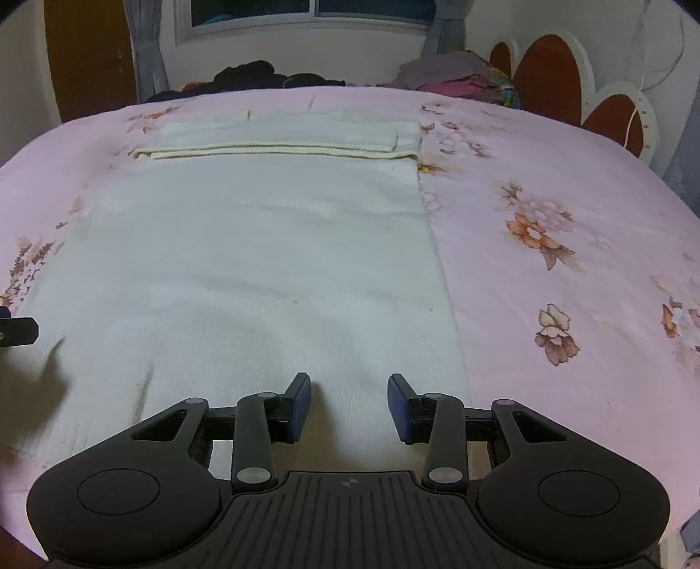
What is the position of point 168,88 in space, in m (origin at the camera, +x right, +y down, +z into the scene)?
(-1.162, -1.365, 1.528)

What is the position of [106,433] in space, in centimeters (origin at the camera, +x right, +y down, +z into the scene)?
(-13.9, 7.9, 13.5)

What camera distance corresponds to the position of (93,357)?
16.5 cm

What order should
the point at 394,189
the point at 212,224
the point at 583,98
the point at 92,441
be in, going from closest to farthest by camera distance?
the point at 92,441
the point at 212,224
the point at 394,189
the point at 583,98

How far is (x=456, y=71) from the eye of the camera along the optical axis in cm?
120.8

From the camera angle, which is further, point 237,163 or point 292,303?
point 237,163

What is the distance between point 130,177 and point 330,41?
1.850 meters

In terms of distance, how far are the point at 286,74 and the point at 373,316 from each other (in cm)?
205.4

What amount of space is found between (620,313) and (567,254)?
8.1 cm

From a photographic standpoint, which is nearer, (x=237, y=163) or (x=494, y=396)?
(x=494, y=396)

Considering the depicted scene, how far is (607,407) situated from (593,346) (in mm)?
52

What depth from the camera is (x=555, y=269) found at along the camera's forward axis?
0.804 feet

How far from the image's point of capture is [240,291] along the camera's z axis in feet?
0.693

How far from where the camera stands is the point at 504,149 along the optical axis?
433 millimetres

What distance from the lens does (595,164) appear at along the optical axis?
1.517 feet

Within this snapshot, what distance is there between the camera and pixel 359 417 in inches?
6.28

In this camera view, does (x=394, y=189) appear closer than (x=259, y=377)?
No

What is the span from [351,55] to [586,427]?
2.137m

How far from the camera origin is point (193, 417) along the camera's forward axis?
77 millimetres

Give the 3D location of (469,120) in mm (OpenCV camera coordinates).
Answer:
(233, -336, 512)

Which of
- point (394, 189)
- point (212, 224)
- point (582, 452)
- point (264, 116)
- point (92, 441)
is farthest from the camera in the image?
point (264, 116)

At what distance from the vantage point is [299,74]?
3.835 ft

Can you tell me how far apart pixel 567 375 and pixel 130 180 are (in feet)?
1.617
